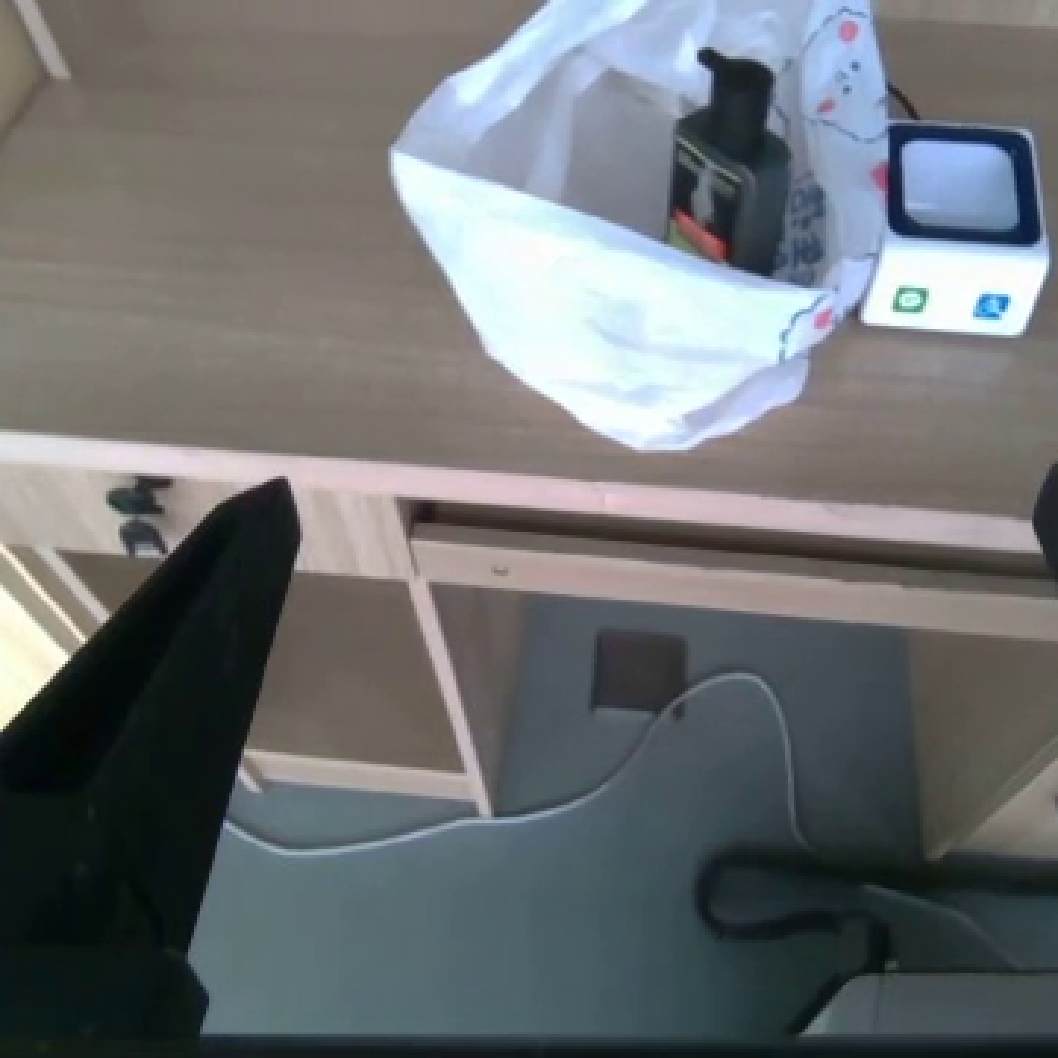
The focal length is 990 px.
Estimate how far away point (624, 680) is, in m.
1.217
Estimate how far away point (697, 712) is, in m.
1.193
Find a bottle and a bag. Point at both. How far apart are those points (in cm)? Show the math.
Bottle: at (733, 157), depth ≈ 49.8 cm
Bag: at (662, 339), depth ≈ 47.4 cm
Gap in the image plane ≈ 10.5 cm
Depth gap = 49.8 - 47.4 = 2.4 cm
Straight-line distance = sqrt(gap in the image plane^2 + depth gap^2) = sqrt(10.5^2 + 2.4^2) = 10.8 cm
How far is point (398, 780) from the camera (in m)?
1.067
